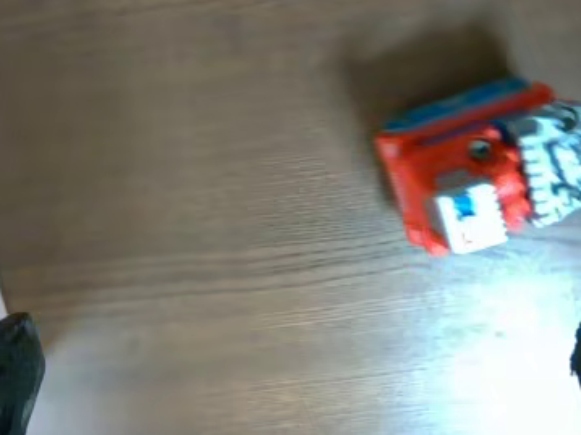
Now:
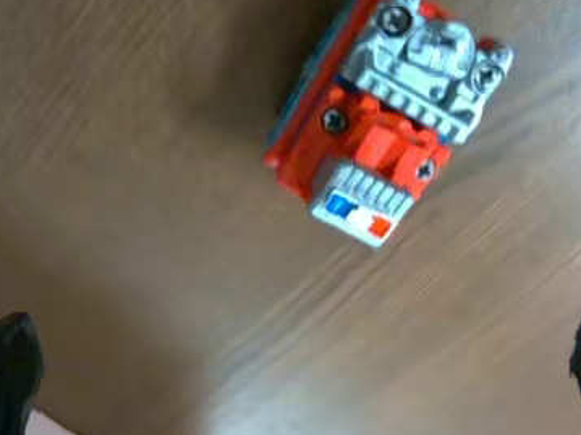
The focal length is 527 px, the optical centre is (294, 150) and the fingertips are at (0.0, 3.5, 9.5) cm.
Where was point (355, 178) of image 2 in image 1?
[487, 196]
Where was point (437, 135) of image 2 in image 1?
[531, 209]
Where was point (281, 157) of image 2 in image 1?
[407, 146]
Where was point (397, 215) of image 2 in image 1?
[488, 239]
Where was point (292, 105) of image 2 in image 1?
[432, 117]
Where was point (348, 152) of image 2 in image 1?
[485, 177]
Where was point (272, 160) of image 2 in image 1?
[390, 143]
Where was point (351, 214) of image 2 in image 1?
[467, 217]
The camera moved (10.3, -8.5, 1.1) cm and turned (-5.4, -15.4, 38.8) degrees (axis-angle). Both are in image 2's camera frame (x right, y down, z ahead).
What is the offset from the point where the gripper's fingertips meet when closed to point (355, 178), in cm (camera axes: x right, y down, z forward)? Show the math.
In image 1: (487, 196)
Lens distortion: small
With the camera's turn undone = (487, 196) rotated by (5.4, 15.4, -38.8) degrees = (627, -50)
Disparity in x = 627 - 355 = 272 px
Pixels from centre = 627 - 294 = 333 px
Depth = (focal length · move right - pixels from centre · move ahead) / disparity = (527 · 10.3 - 333 · 1.1) / 272 = (5428.1 - 366.3) / 272 = 5061.8 / 272 = 18.6 cm
Right of the camera = (x - centre x) · depth / focal length = (355 - 294) · 18.6 / 527 = 2.2 cm
Down from the camera = (y - centre y) · depth / focal length = (178 - 150) · 18.6 / 527 = 1.0 cm
From the fingertips = (right, down, depth) - fingertips = (2.2, 1.0, 18.6) - (0.0, 3.5, 9.5) = (2.2, -2.5, 9.1) cm
Between the fingers? no
